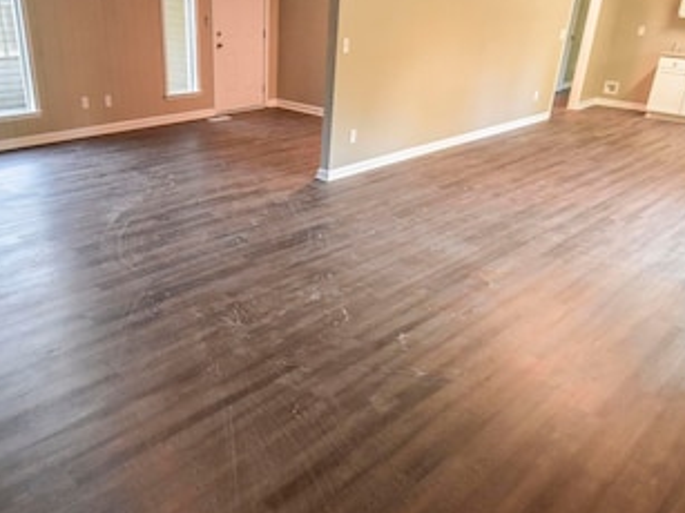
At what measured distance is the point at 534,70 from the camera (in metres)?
8.93

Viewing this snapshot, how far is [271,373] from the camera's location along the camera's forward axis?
10.3 feet

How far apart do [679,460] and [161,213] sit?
12.6ft

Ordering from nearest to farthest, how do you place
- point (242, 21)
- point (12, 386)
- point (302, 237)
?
point (12, 386), point (302, 237), point (242, 21)

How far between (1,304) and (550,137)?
276 inches

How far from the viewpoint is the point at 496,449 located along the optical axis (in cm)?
276

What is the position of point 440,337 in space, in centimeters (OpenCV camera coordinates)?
(53, 46, 360)

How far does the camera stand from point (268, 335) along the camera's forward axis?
3.45 m

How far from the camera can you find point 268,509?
2.33 metres

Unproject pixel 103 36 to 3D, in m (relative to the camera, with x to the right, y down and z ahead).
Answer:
(-2.66, -2.42, 6.96)

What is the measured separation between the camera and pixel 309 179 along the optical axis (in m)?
6.15

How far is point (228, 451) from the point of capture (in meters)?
2.59

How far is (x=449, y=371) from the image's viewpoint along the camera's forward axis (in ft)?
10.8

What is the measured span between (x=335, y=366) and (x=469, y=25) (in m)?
5.37

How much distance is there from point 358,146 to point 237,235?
213cm

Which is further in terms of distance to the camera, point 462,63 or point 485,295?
point 462,63

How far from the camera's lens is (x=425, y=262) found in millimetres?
4566

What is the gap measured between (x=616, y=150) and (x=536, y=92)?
1.65 metres

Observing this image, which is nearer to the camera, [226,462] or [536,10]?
[226,462]

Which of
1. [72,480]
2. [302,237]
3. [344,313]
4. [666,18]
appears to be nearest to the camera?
[72,480]

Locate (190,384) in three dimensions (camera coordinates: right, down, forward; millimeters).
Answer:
(-737, 617, 2986)

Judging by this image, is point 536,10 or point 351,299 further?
point 536,10

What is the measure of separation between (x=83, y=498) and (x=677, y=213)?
5.50m
